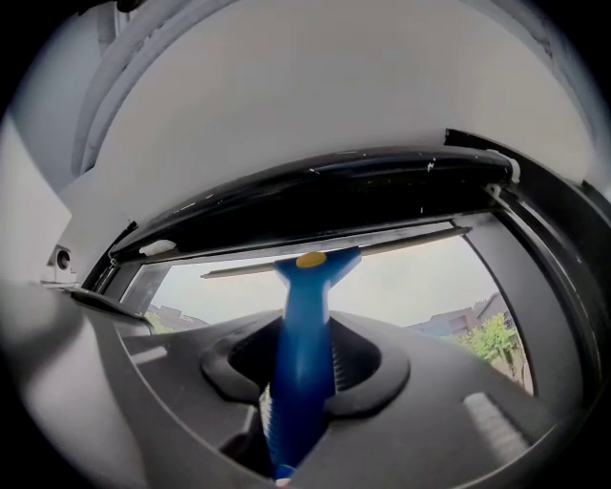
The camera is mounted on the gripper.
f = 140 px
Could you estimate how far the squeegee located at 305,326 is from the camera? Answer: About 7.8cm
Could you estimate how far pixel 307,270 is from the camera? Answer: About 10.9cm
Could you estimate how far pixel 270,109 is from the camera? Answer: About 15.0cm
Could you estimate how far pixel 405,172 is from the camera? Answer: About 8.5cm
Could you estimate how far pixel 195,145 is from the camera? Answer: About 17.5cm
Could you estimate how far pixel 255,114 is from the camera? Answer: About 15.3cm
